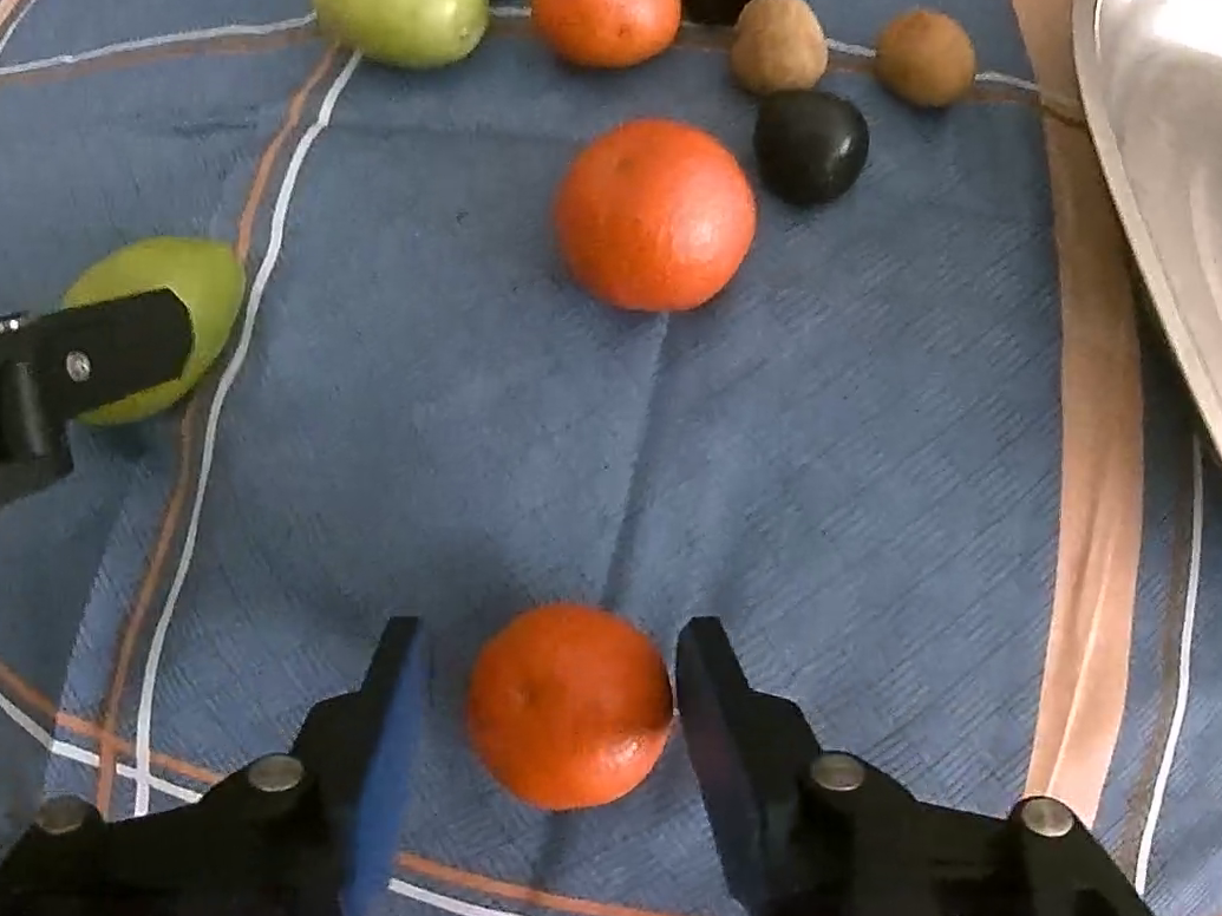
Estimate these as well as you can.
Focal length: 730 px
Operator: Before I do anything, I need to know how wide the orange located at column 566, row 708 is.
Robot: 33 millimetres
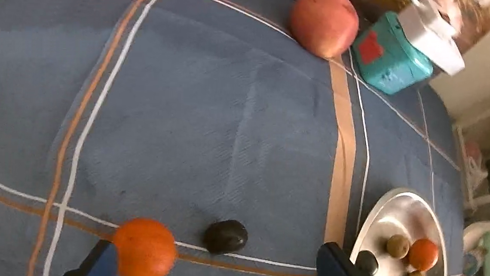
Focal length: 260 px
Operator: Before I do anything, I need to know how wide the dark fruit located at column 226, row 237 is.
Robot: 19 millimetres
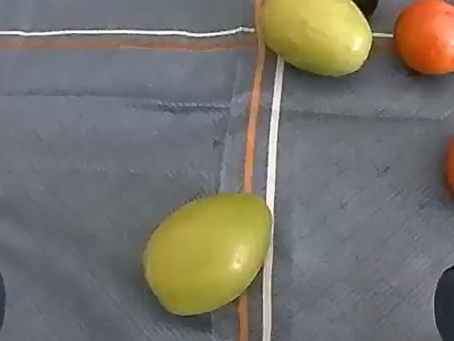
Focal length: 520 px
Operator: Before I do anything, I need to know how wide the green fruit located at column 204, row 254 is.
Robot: 51 millimetres
